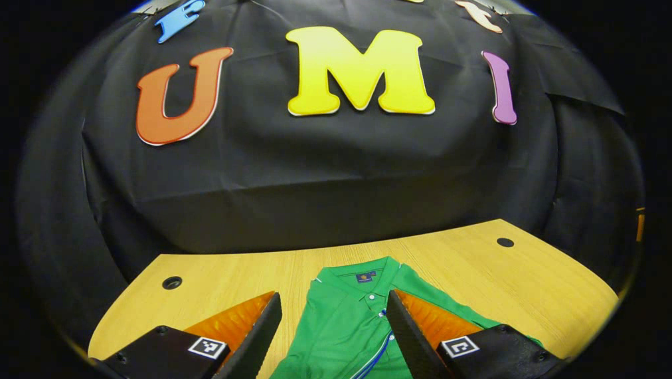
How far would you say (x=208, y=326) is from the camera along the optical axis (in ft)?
0.25

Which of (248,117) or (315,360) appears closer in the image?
(315,360)

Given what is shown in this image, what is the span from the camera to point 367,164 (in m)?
0.45

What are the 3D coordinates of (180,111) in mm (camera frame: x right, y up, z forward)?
(-374, 230, 384)

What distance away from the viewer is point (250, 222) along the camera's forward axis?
1.494 feet

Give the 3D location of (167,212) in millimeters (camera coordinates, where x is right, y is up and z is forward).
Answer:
(-428, -52, 413)

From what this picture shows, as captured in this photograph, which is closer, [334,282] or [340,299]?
[340,299]

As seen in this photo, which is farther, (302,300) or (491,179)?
(491,179)

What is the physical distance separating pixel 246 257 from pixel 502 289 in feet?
1.78

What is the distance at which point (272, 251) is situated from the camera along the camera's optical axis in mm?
485

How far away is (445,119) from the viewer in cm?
42.8

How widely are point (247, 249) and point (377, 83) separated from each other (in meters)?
0.54

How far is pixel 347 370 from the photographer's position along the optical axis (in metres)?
0.15

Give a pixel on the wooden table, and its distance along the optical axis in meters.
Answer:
[225, 287], 0.330 meters

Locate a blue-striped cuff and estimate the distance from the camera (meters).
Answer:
(367,369), 0.152 meters

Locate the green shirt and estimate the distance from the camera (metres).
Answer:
[344, 340], 0.201 metres

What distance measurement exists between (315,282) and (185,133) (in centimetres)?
47.1

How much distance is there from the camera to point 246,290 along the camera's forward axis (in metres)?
0.33

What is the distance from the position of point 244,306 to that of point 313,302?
21.8 cm

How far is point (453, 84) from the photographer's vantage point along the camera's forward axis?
0.41 metres
